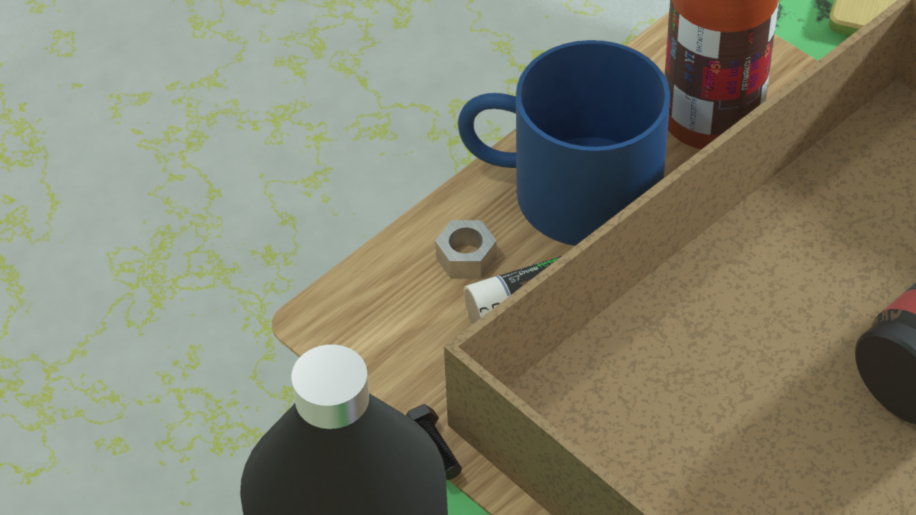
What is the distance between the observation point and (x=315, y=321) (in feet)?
4.006

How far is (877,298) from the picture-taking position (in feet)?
3.992

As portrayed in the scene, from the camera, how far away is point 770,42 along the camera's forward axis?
4.098ft

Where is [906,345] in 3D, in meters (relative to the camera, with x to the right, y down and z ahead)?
(0.244, 0.048, 1.112)

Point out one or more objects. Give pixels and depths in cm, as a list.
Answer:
- mug (583, 114): 128.8 cm

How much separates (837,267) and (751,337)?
0.252 ft

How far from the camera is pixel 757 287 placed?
122.5 centimetres

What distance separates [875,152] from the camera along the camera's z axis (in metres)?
1.291

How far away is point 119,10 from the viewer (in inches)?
98.25

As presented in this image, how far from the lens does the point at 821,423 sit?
1161 mm

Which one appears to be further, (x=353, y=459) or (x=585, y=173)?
(x=585, y=173)

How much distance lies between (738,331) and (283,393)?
98.5cm

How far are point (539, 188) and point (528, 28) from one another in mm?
1249

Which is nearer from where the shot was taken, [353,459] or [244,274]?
[353,459]

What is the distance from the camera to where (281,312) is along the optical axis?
1226mm

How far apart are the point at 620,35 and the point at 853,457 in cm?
135.3

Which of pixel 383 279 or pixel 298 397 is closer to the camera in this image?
pixel 298 397

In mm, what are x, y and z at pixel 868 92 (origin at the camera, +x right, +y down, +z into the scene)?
(263, -106, 1311)
